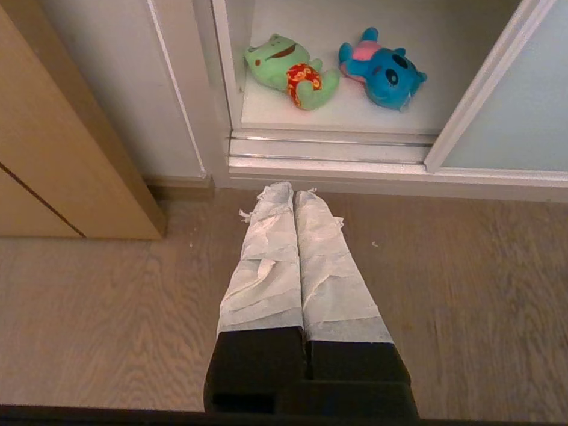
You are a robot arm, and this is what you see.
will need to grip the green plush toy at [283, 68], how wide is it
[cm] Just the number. 10.0
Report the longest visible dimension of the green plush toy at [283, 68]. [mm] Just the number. 181
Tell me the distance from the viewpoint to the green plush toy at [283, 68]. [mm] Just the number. 754
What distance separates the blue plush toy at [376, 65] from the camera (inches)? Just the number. 28.8
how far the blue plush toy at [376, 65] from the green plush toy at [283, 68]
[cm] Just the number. 17.5
